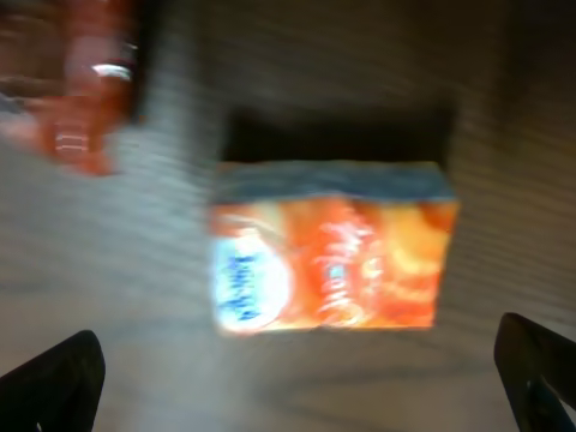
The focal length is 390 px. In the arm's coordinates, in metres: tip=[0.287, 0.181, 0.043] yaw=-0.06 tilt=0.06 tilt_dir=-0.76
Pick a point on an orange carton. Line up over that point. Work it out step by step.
Orange carton: pixel (329, 245)
Going straight down, the gripper lands at: (286, 305)
Error right in the image: about 0.012 m
Error up in the image: about 0.019 m
Image right, in the arm's axes = (cos(yaw), sin(yaw)) = (cos(-0.06), sin(-0.06)) = (0.998, -0.060)
Image up, in the arm's axes = (-sin(yaw), cos(yaw)) = (0.060, 0.998)
Move = error right * image right + error up * image up = 0.012 * (0.998, -0.060) + 0.019 * (0.060, 0.998) = (0.013, 0.018) m
New position = tip + move = (0.287, 0.181) + (0.013, 0.018) = (0.300, 0.199) m
Length of the move = sqrt(0.013^2 + 0.018^2) = 0.022 m
Lined up before moving (within 0.02 m)? 0.022 >= 0.02, so no
